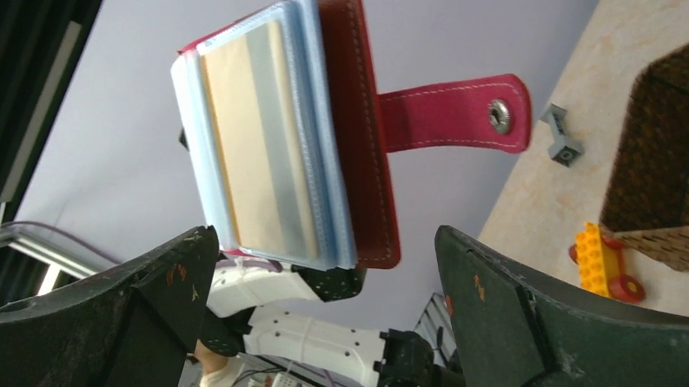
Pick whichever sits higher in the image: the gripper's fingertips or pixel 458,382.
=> The gripper's fingertips are higher in the image.
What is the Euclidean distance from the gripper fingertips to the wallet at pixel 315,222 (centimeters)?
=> 1.6 cm from the fingertips.
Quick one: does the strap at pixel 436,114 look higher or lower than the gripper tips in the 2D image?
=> In the 2D image, the strap at pixel 436,114 appears higher than the gripper tips.
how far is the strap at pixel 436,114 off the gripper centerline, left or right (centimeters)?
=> Roughly 3.7 cm right.
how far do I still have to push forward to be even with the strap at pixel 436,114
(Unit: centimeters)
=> Approx. 1.3 cm.
